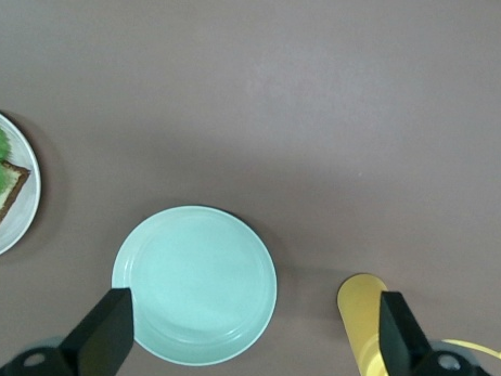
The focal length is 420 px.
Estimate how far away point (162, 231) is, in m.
0.51
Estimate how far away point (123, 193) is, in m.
0.52
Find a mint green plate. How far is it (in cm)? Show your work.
Position in the image: (196, 269)
Opposite edges: (165, 210), (228, 357)
Size in the image = sqrt((228 - 165)^2 + (357 - 210)^2) = 160 px
True size: about 19.7 cm
Depth = focal length * true size / size in the image = 420 * 19.7 / 160 = 51.7 cm
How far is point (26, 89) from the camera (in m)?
0.51
